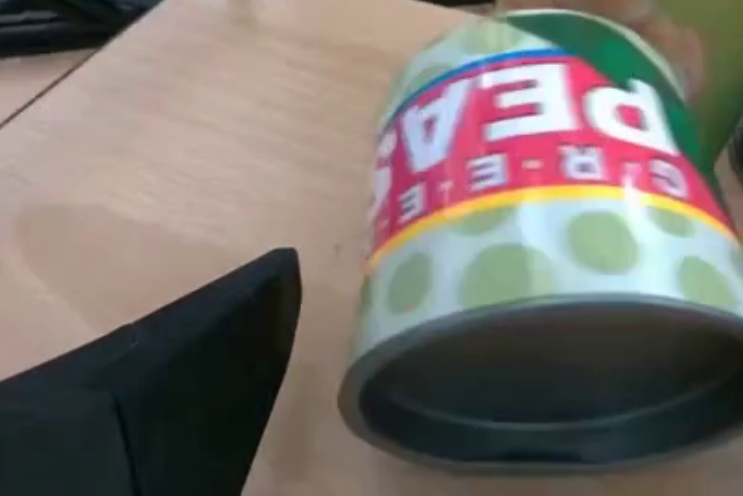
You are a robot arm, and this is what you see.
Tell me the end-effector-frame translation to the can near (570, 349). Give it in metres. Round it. 0.01 to the right, 0.00 down, 0.02 back
